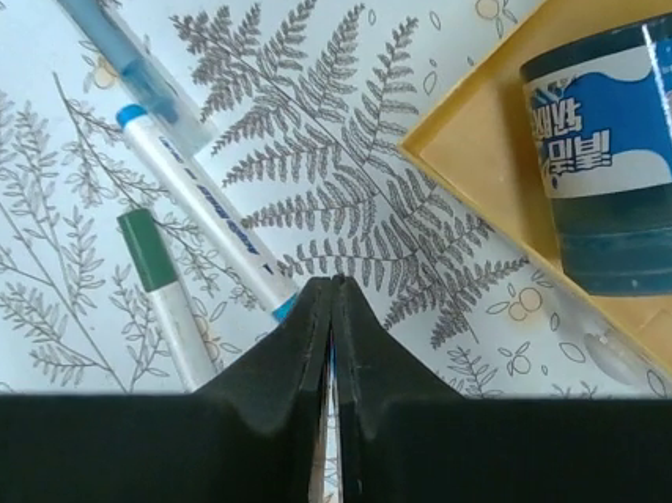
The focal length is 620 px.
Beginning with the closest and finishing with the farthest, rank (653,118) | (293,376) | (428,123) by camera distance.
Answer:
(293,376) < (653,118) < (428,123)

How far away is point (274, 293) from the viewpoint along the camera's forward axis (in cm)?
22.5

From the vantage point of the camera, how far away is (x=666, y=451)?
3.2 centimetres

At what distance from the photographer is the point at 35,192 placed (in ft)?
0.784

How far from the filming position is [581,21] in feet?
0.695

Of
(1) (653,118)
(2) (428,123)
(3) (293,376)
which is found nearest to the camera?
(3) (293,376)

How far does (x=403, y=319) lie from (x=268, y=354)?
14.0 centimetres

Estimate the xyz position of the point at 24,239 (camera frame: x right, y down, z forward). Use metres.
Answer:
(-0.122, -0.005, 0.242)

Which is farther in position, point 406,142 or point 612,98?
point 406,142

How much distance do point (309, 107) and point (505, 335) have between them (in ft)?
0.362

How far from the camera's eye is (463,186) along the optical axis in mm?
223

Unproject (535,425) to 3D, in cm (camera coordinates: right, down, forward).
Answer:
(1.1, 0.9, 3.3)

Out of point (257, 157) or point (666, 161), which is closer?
point (666, 161)

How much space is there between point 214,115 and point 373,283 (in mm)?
86

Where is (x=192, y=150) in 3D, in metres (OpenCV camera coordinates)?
(-0.053, -0.038, 0.228)

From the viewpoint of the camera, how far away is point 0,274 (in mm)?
244

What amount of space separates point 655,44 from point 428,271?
4.25 inches

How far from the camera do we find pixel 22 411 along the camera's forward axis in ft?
0.112

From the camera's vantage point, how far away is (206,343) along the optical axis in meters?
0.239

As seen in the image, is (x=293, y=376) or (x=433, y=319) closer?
(x=293, y=376)

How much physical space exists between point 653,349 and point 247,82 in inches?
6.97

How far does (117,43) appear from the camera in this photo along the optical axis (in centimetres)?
22.0

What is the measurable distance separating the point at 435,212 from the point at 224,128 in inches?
3.32
